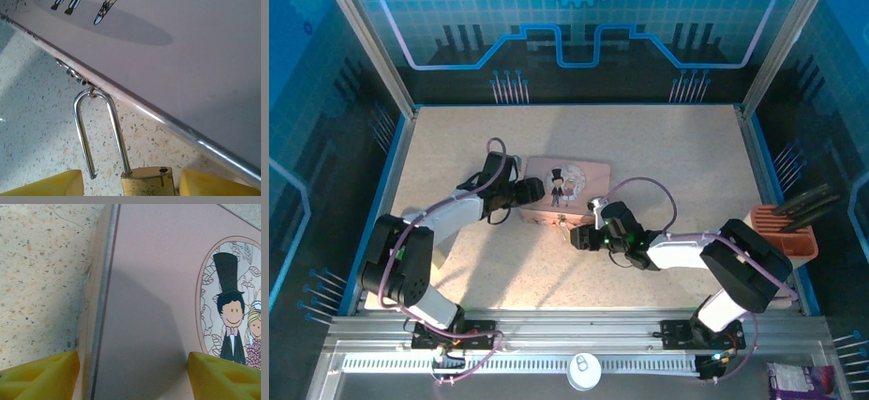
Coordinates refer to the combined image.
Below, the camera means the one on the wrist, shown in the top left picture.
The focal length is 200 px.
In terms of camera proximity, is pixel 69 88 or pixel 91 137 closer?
pixel 91 137

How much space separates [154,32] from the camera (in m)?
0.07

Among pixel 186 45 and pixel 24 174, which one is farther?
pixel 24 174

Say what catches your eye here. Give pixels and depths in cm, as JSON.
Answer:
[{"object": "padlock", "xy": [148, 190], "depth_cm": 9.4}]

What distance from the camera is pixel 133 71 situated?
6.4 cm

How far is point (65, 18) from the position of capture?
95mm

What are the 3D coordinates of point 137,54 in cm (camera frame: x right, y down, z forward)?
(0.2, -1.4, 6.6)

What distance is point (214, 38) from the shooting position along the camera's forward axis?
55mm

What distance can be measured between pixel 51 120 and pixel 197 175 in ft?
0.55

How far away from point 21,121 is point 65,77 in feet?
0.26

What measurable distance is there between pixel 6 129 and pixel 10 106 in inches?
1.21

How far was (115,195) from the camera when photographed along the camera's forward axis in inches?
5.72

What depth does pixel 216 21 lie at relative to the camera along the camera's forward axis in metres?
0.06

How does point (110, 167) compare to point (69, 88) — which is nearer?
point (110, 167)

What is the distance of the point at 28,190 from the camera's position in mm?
71

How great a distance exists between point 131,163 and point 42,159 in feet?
0.34

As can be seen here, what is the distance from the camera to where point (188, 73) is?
0.180ft

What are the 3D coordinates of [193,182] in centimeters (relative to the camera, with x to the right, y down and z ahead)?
(2.3, 3.2, 7.5)
